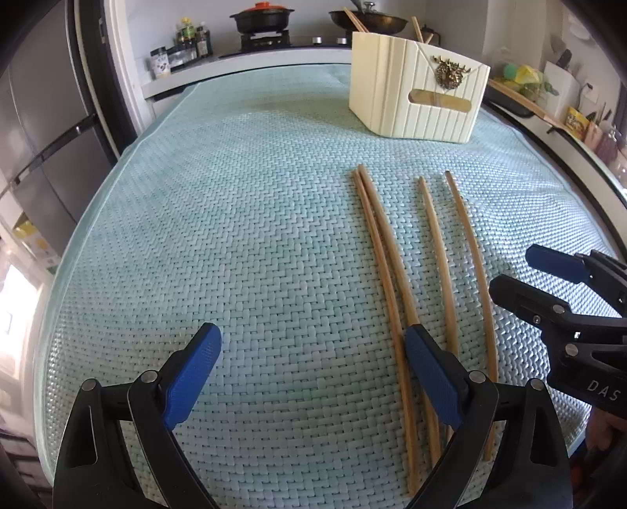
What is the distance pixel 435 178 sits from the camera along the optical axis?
7.96 inches

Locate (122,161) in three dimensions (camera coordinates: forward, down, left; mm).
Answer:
(256, -145, 279)

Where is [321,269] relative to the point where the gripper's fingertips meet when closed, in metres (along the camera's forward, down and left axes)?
(0.016, -0.028, -0.006)

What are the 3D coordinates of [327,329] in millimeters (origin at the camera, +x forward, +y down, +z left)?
(124, 37, -8)

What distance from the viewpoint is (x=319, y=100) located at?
0.333 metres

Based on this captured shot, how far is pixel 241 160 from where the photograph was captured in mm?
225

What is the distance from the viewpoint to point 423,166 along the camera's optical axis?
213 millimetres

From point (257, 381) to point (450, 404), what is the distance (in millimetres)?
88

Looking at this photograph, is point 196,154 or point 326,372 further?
point 196,154

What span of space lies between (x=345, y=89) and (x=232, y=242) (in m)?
0.408

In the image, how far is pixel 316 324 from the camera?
0.126 m

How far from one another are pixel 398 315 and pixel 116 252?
222mm

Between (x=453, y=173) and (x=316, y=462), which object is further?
(x=453, y=173)

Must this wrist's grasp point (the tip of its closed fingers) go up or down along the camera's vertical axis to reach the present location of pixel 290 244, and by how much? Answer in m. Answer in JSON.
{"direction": "up", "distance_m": 0.044}

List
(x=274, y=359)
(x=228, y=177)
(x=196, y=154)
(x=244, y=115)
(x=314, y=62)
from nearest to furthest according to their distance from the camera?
(x=274, y=359), (x=228, y=177), (x=196, y=154), (x=244, y=115), (x=314, y=62)

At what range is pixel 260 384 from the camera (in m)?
0.107

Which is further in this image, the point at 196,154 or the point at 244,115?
the point at 244,115

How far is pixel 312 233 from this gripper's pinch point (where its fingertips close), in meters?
0.061

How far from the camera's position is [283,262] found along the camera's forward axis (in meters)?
0.151

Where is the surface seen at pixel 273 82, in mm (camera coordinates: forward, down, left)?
(426, -388, 83)

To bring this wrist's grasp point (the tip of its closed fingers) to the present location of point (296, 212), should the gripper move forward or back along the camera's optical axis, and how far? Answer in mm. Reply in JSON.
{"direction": "forward", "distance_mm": 46}

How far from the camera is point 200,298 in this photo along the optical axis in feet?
0.445

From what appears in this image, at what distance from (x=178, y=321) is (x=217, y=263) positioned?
46mm

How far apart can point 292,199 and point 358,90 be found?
0.203 meters

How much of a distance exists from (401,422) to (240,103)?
0.458 meters

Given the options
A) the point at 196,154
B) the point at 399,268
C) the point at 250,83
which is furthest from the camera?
the point at 250,83

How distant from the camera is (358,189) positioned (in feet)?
0.618
